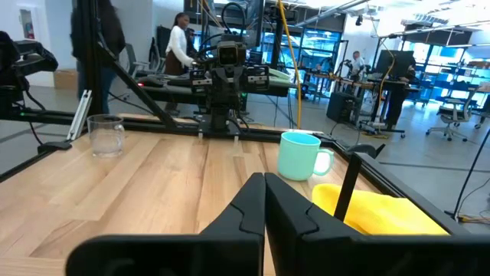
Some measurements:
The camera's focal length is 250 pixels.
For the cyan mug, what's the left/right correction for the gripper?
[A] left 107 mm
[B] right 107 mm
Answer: B
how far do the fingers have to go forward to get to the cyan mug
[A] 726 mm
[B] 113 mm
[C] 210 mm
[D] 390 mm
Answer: D
